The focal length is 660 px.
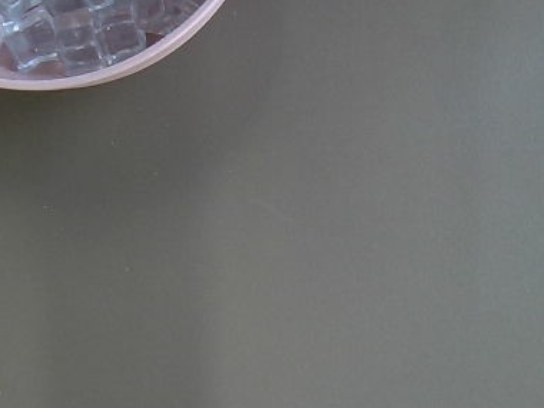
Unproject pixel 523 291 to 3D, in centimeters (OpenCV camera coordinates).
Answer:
(12.7, 4.5, 35.1)

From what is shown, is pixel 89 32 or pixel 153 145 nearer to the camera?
pixel 89 32

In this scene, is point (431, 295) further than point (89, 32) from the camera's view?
Yes

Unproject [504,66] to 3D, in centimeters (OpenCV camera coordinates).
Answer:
(11.7, -6.9, 35.1)

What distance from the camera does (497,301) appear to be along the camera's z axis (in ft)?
1.151

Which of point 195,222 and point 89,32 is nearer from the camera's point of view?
point 89,32

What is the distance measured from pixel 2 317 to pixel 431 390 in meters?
0.235

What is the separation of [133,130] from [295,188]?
9.2 centimetres

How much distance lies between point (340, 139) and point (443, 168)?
0.178ft

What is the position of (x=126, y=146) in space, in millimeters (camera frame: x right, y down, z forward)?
(-79, -31, 354)

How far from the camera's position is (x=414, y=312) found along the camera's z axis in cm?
35.1

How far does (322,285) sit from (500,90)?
0.438 ft

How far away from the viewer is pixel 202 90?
13.92 inches

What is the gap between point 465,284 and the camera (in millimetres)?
351

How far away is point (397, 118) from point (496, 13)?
2.80 inches

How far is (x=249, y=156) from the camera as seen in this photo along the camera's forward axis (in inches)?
13.90

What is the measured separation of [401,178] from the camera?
0.352 metres

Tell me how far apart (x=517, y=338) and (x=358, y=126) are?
13.5cm

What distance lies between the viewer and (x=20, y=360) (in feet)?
1.163

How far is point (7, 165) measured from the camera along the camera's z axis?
1.164 feet

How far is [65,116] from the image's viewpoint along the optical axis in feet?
1.163
